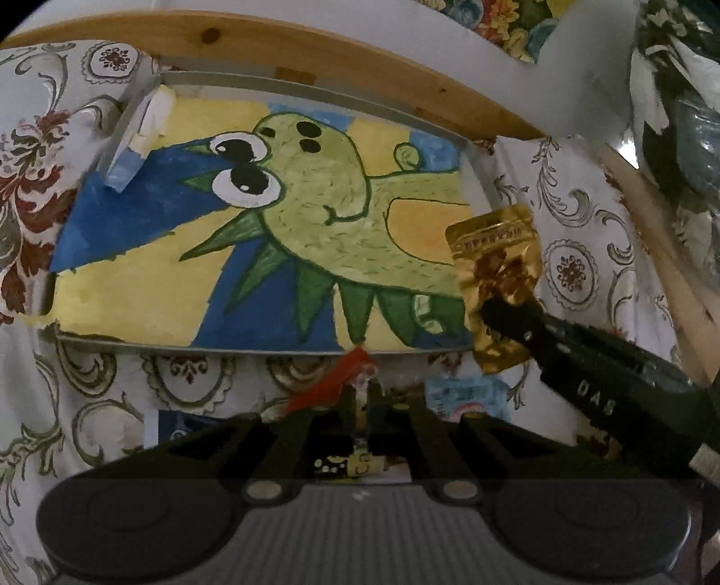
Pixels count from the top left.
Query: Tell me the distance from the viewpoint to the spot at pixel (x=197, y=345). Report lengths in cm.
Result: roughly 18.0 cm
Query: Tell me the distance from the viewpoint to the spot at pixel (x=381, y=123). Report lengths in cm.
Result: roughly 31.7 cm
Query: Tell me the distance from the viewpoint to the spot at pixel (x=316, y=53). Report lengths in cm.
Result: roughly 28.3 cm
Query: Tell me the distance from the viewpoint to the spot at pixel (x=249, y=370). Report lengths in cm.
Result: roughly 19.2 cm
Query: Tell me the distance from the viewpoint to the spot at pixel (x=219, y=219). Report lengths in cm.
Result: roughly 21.7 cm
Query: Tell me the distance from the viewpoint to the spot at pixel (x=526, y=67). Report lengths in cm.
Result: roughly 37.9 cm
